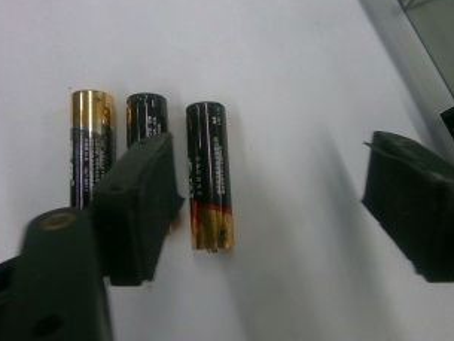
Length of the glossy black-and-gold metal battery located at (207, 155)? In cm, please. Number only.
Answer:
4.9
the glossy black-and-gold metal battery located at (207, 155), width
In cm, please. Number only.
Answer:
1.3
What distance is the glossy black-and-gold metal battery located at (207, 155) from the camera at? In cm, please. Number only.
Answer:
10.8
